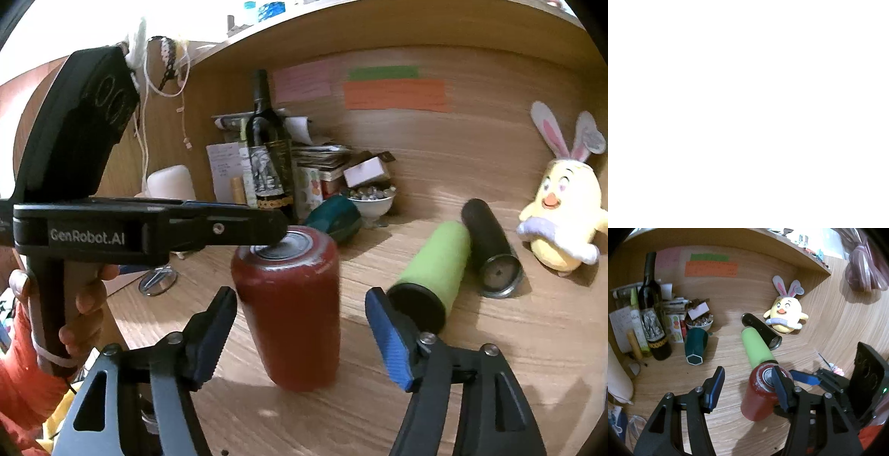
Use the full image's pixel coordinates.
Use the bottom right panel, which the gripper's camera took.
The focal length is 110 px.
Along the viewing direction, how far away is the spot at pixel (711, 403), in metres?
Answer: 0.07 m
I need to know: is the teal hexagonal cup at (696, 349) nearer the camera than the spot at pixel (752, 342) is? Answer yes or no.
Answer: yes
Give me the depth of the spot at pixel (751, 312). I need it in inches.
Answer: 21 in
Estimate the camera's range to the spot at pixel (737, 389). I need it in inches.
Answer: 9 in
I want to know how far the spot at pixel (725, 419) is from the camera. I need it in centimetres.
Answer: 17 cm
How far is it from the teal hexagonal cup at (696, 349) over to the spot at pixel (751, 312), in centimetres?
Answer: 36 cm
